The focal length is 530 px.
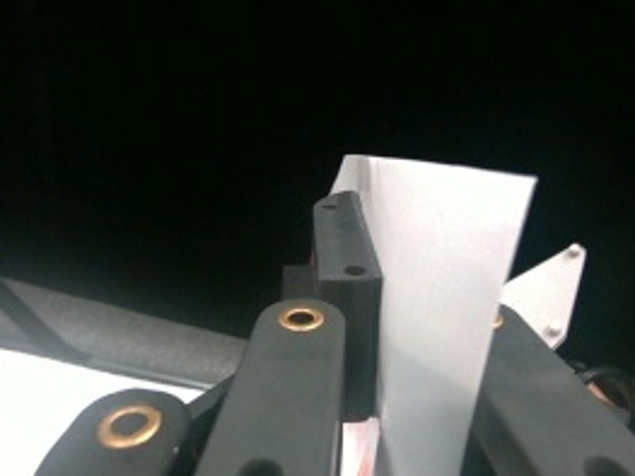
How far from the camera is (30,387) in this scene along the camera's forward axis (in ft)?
1.349

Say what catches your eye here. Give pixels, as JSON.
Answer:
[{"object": "pouch", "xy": [443, 312]}]

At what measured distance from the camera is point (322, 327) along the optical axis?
0.075 meters

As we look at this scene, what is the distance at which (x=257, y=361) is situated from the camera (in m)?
0.067

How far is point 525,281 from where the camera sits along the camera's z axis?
0.271 meters

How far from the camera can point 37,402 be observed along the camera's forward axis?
0.399 meters

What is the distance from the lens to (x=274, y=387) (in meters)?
0.062
